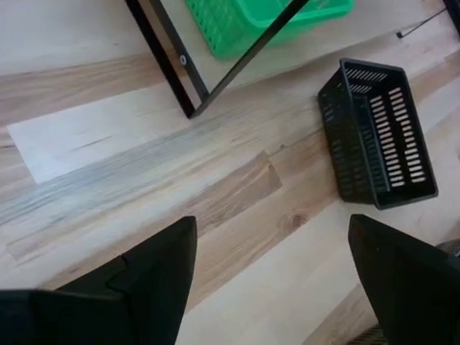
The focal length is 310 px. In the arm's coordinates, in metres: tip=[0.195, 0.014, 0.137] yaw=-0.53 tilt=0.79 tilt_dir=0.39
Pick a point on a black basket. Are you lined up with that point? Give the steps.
Black basket: at (385, 177)
Spot straight below the gripper: (154, 243)
Gap right in the picture: about 0.285 m
Gap up in the picture: about 0.086 m
Picture right, in the arm's axes = (cos(yaw), sin(yaw)) = (cos(-0.53), sin(-0.53)) = (0.863, -0.506)
Picture up, in the arm's axes = (-sin(yaw), cos(yaw)) = (0.506, 0.863)
Move = gap right * picture right + gap up * picture up = 0.285 * (0.863, -0.506) + 0.086 * (0.506, 0.863) = (0.289, -0.070) m
Goal = tip + move = (0.195, 0.014) + (0.289, -0.070) = (0.484, -0.056) m
Length of the move = sqrt(0.289^2 + (-0.070)^2) = 0.297 m
Lined up (within 0.02 m)? 0.297 >= 0.02, so no
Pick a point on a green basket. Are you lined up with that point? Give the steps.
Green basket: at (234, 20)
Spot straight below the gripper: (154, 243)
Gap right in the picture: about 0.015 m
Gap up in the picture: about 0.136 m
Picture right, in the arm's axes = (cos(yaw), sin(yaw)) = (cos(-0.53), sin(-0.53)) = (0.863, -0.506)
Picture up, in the arm's axes = (-sin(yaw), cos(yaw)) = (0.506, 0.863)
Move = gap right * picture right + gap up * picture up = 0.015 * (0.863, -0.506) + 0.136 * (0.506, 0.863) = (0.082, 0.110) m
Goal = tip + move = (0.195, 0.014) + (0.082, 0.110) = (0.277, 0.124) m
Length of the move = sqrt(0.082^2 + 0.110^2) = 0.137 m
Lined up (within 0.02 m)? 0.137 >= 0.02, so no
